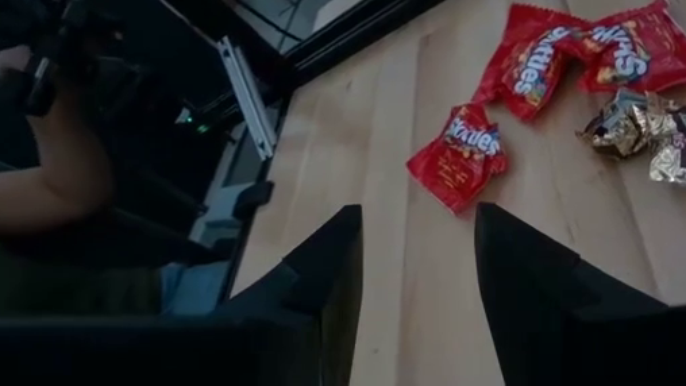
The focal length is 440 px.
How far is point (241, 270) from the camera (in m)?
0.413
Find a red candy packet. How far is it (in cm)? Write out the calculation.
Pixel: (454, 165)
Endpoints: (429, 189), (494, 124)
Apparent size = √((494 − 429)² + (189 − 124)²) = 92 px
Actual size ≈ 6.3 cm
Depth = focal length × actual size ÷ apparent size = 440 × 6.3 ÷ 92 = 30.1 cm
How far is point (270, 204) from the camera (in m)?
0.445
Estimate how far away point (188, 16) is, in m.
0.494
